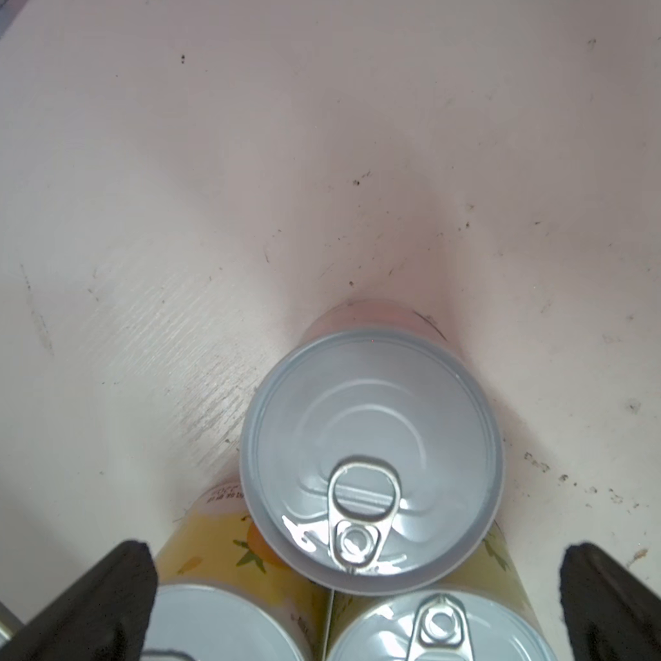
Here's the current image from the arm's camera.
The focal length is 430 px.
### How far left or right, up or down, and forward or back must the fingertips move to reach the grey-lidded tin seen at (372, 451)?
Right: 0.5 centimeters, then up: 0.1 centimeters, then forward: 3.3 centimeters.

### Would the pull-tab tin seen at (359, 532) remain out ahead of the end effector after it moves 1.5 centimeters forward?
Yes.

